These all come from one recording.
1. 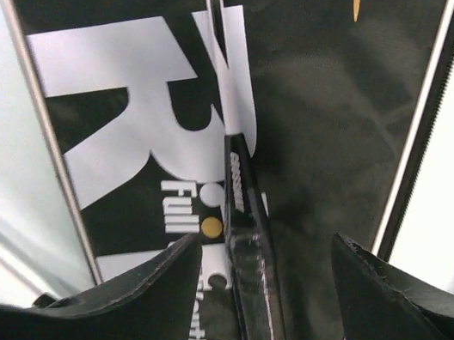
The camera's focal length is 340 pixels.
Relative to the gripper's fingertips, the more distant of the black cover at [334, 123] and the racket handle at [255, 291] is the black cover.
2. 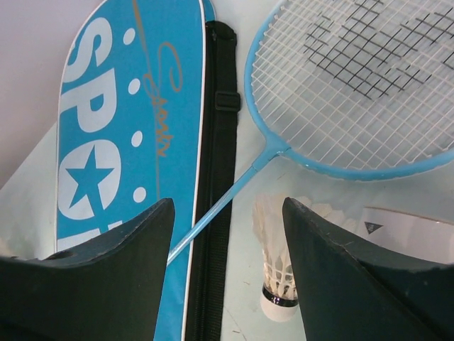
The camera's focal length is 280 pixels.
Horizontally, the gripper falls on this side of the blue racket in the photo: left
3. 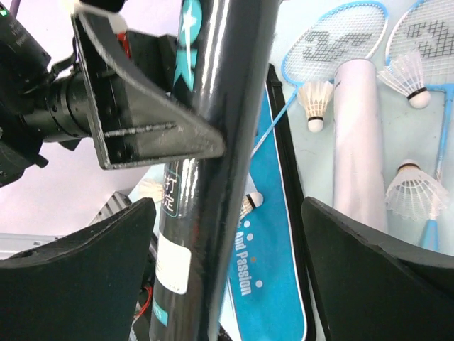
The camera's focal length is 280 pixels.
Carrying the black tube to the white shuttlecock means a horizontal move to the right in the frame.
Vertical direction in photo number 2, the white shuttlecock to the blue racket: up.
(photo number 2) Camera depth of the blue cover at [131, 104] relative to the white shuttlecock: farther.
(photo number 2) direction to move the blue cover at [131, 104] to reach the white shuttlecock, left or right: right
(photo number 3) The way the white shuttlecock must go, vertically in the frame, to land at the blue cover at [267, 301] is down.
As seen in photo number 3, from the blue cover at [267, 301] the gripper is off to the left.
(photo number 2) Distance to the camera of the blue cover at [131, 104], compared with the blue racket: farther.
